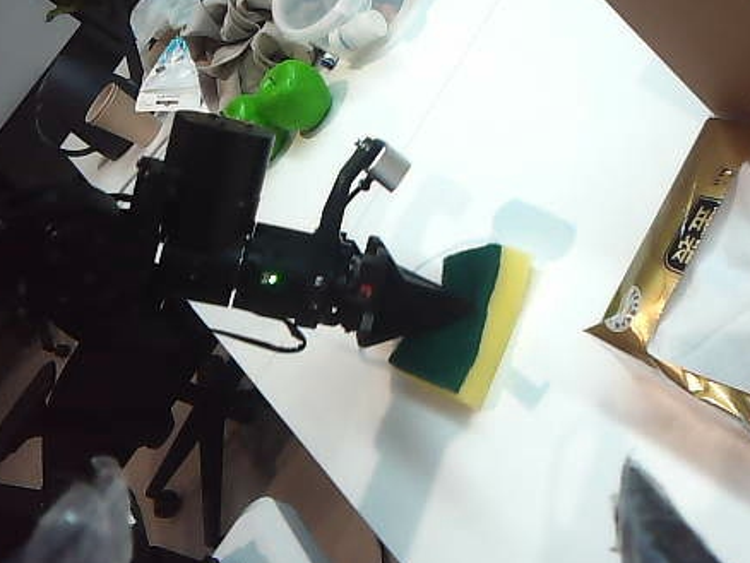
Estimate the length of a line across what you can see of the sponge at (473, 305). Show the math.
Actual span ≈ 10.5 cm
Edges: (433, 386), (504, 245)
Span in pixels = √((504 - 433)² + (386 - 245)²) = 158 px
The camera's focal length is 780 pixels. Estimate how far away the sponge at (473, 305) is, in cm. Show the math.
Distance = focal length × actual span / span in pixels = 780 × 10.5 / 158 = 51.8 cm
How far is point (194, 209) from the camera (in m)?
0.456
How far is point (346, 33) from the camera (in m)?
0.890
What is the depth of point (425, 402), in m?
0.530
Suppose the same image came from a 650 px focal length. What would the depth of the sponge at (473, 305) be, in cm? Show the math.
Distance = focal length × actual span / span in pixels = 650 × 10.5 / 158 = 43.2 cm
